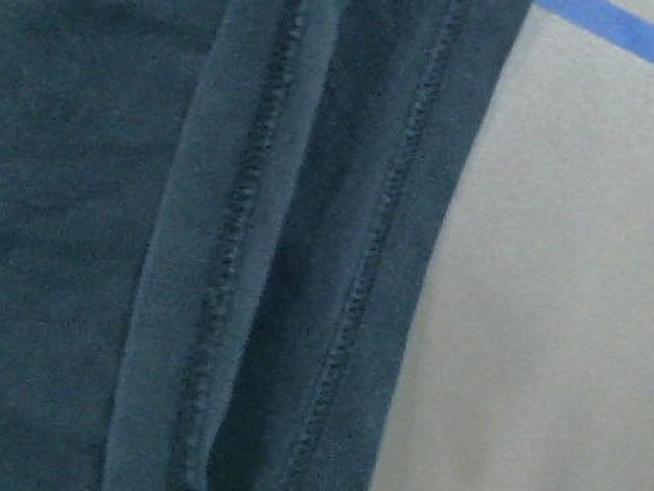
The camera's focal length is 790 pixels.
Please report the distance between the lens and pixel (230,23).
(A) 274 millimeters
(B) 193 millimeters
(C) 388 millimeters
B
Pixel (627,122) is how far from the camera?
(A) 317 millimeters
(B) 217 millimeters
B
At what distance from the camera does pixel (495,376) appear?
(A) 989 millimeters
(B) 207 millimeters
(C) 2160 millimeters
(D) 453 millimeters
B
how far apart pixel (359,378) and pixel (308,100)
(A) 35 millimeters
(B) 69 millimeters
B
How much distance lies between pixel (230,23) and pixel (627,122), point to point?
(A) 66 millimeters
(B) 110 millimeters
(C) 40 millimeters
B
